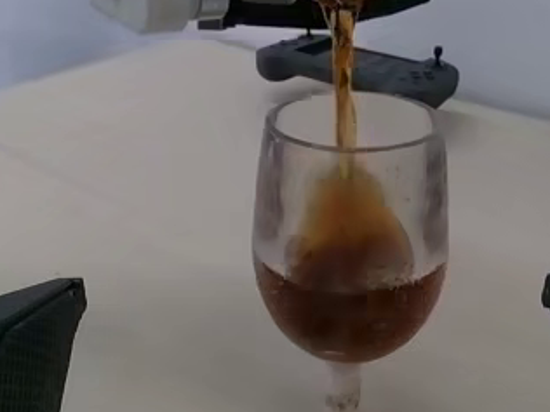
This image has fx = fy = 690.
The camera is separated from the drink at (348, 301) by 9 in.
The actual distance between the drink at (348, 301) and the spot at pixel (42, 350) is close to 6 in.
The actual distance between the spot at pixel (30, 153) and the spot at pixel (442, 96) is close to 16 in.
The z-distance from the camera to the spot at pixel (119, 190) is 23 in.
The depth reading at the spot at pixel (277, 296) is 10 in.
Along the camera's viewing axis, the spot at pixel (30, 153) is 26 in out.
